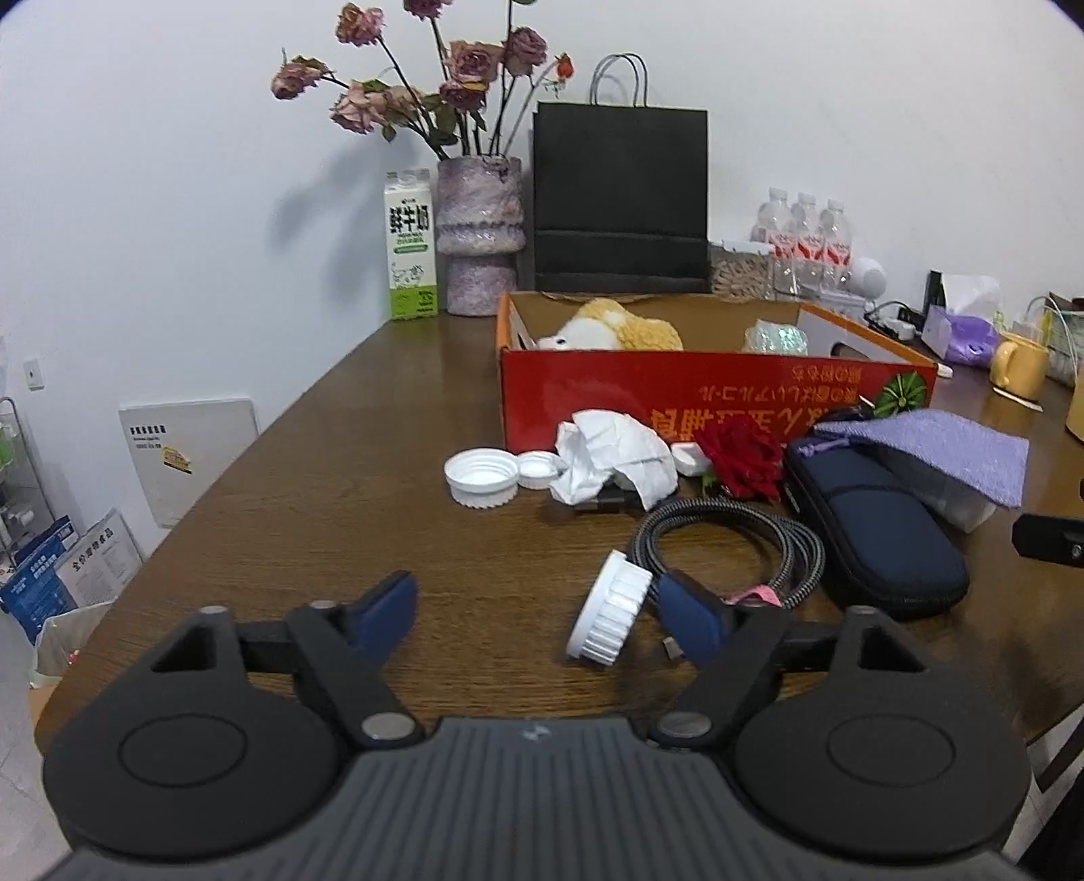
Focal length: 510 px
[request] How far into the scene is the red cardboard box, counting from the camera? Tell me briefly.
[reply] Somewhere near 11.6 inches.
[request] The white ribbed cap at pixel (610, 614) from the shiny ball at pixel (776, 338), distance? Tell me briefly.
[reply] Around 13.9 inches.
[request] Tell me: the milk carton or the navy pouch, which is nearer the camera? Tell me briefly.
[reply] The navy pouch sits closer.
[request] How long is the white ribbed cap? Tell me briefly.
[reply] Around 1.4 inches long.
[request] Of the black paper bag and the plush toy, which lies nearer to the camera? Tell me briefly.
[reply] The plush toy, by the look of it.
